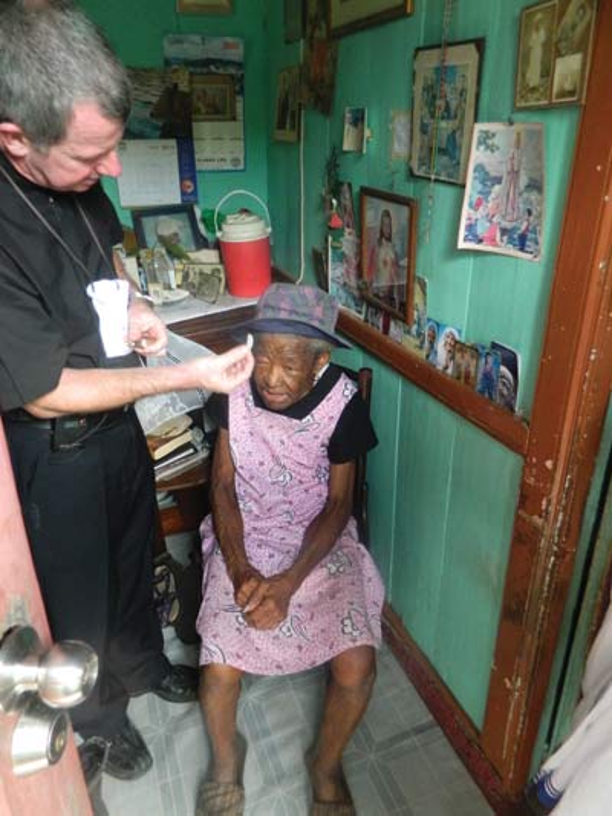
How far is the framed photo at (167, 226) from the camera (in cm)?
216.6
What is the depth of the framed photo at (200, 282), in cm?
213.7
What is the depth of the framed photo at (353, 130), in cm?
148.4
